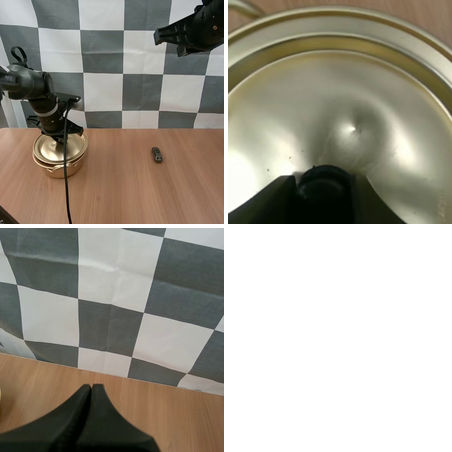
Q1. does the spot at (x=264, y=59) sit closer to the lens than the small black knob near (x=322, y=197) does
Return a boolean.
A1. False

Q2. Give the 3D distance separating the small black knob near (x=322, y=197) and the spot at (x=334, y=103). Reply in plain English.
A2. Just about 1.8 in.

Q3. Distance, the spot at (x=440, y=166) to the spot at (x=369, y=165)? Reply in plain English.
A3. Looks like 1.3 in.

